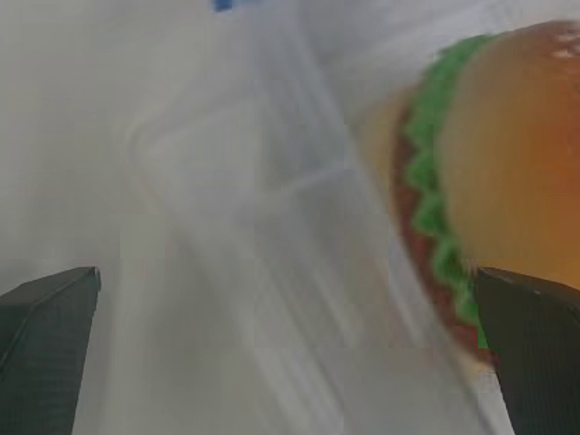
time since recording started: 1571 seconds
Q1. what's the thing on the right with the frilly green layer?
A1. it looks like a burger, probably a toy one.

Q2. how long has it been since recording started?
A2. it's been 1571 seconds since recording started.

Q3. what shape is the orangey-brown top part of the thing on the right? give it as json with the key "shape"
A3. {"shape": "rounded dome"}

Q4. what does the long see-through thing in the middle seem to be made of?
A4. it seems to be made of clear plastic.

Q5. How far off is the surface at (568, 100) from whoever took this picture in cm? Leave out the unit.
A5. 13

